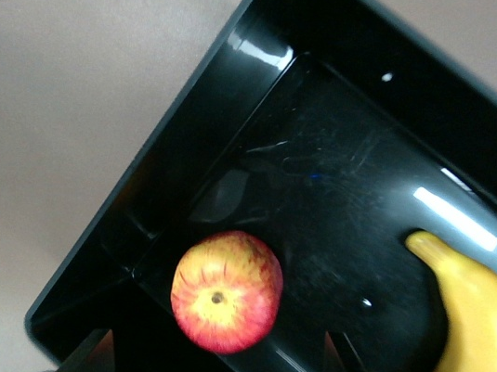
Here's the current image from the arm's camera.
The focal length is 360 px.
The apple @ (228, 290): how wide? Answer: A grasp on the apple @ (228, 290) requires a jaw opening of about 71 mm.
